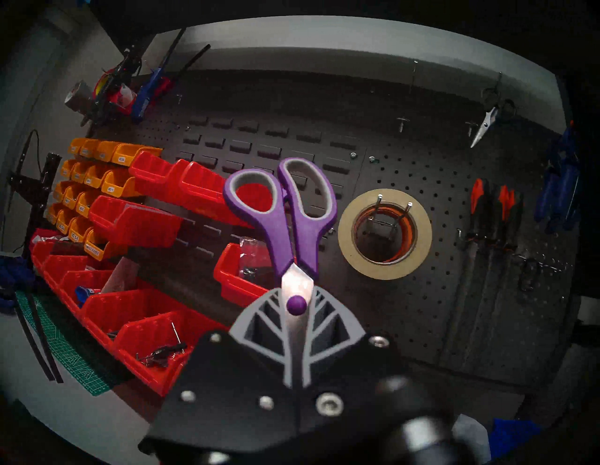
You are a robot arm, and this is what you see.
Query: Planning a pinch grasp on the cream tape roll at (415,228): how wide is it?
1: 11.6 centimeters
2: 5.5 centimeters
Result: 1: 11.6 centimeters
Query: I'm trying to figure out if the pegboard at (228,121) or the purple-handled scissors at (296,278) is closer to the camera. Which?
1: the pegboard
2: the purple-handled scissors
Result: 2: the purple-handled scissors
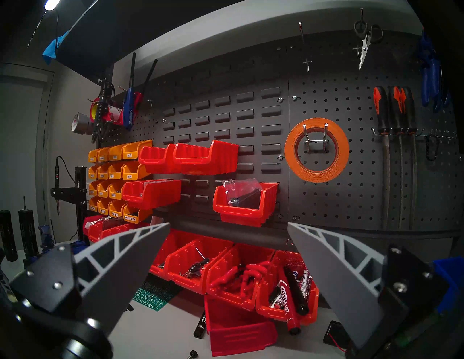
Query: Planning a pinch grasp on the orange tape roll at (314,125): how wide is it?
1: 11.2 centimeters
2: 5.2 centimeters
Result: 1: 11.2 centimeters
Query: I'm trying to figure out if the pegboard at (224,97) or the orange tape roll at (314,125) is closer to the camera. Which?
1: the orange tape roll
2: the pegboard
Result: 1: the orange tape roll
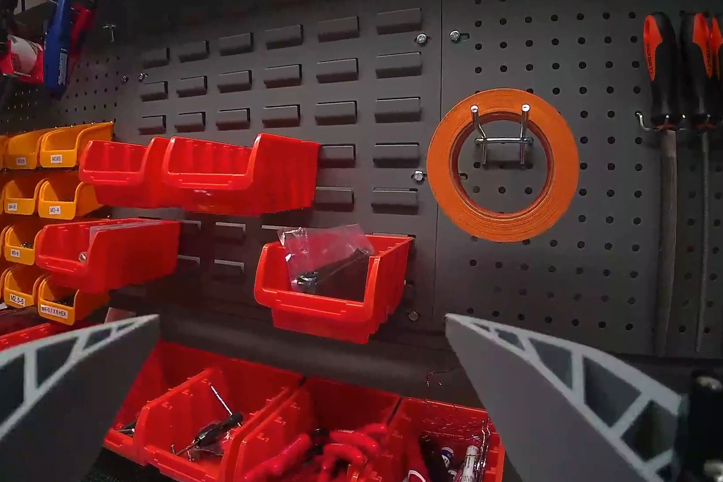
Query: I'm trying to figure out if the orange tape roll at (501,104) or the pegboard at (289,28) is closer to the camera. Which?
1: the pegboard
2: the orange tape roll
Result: 2: the orange tape roll
